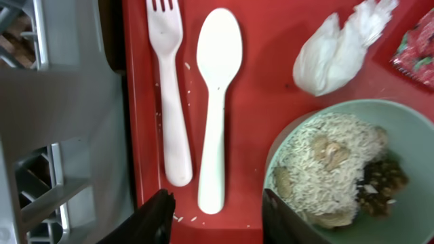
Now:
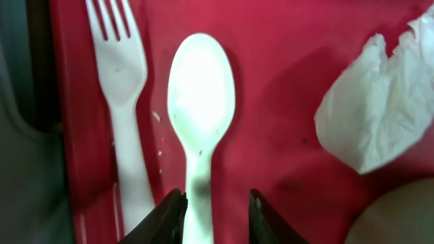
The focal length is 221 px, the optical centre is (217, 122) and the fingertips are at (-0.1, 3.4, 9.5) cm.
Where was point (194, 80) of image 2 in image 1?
[216, 41]
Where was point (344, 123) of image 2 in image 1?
[308, 65]
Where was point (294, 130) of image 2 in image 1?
[280, 77]
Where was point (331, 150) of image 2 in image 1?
[301, 85]
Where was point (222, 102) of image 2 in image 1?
[234, 56]
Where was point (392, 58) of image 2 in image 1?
[341, 28]
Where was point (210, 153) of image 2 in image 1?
[225, 90]
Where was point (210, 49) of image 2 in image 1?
[228, 19]
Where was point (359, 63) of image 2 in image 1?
[319, 30]
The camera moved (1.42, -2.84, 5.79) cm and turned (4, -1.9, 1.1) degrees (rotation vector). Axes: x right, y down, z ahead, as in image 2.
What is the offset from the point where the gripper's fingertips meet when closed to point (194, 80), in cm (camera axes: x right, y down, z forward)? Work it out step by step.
In image 1: (216, 41)
Lens distortion: small
Without the rotation = (216, 41) rotated by (-4, 1.9, -1.1) degrees = (222, 58)
Shift in x = 222 - 194 = 28 px
Pixels from centre = 222 - 217 = 5 px
Depth = (focal length × move right - pixels from centre × move ahead) / shift = (221 × 1.42 - 5 × 5.79) / 28 = (313.82 - 28.95) / 28 = 284.87 / 28 = 10.2 cm
Right of the camera = (x - centre x) × depth / focal length = (194 - 217) × 10.2 / 221 = -1.1 cm
Down from the camera = (y - centre y) × depth / focal length = (80 - 122) × 10.2 / 221 = -1.9 cm
Offset = (right, down, depth) - fingertips = (-1.1, -1.9, 10.2) - (-0.1, 3.4, 9.5) = (-1.0, -5.3, 0.7) cm
Between the fingers? no
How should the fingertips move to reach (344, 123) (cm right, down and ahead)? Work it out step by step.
In image 1: (308, 65)
Lens distortion: small
Without the rotation = (308, 65) rotated by (-4, 1.9, -1.1) degrees = (314, 79)
Shift in y = 79 - 123 = -44 px
Pixels from centre = 79 - 122 = -43 px
Depth = (focal length × move down - pixels from centre × move ahead) / shift = (221 × (-2.84) - (-43) × 5.79) / (-44) = (-627.64 - (-248.97)) / (-44) = -378.67 / (-44) = 8.6 cm
Right of the camera = (x - centre x) × depth / focal length = (344 - 217) × 8.6 / 221 = 4.9 cm
Down from the camera = (y - centre y) × depth / focal length = (123 - 122) × 8.6 / 221 = 0.0 cm
Offset = (right, down, depth) - fingertips = (4.9, 0.0, 8.6) - (-0.1, 3.4, 9.5) = (5.0, -3.4, -0.9) cm
Between the fingers? no
